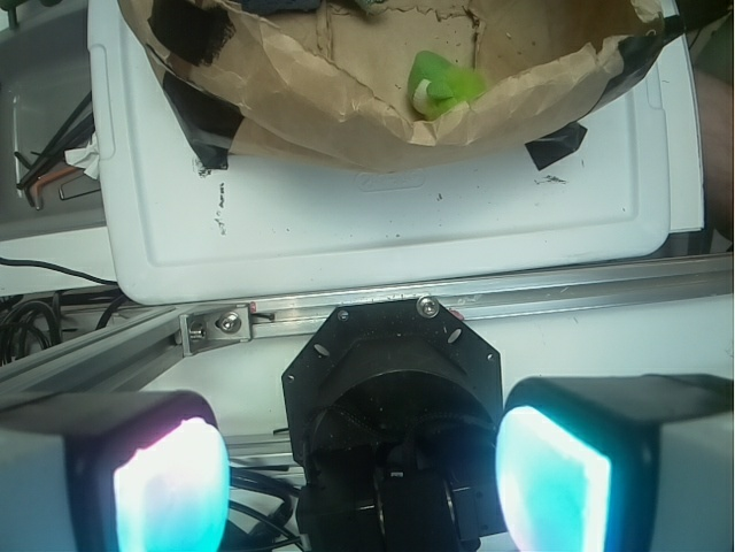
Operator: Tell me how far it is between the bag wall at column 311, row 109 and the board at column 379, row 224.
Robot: 13.8 centimeters
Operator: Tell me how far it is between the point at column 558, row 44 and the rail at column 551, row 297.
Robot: 17.9 centimeters
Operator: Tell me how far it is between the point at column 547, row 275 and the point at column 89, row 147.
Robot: 35.0 centimeters
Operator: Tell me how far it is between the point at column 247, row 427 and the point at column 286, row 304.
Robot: 9.3 centimeters
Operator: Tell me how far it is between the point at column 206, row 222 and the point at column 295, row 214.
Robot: 6.4 centimeters
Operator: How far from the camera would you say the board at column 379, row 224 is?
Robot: 26.7 centimeters
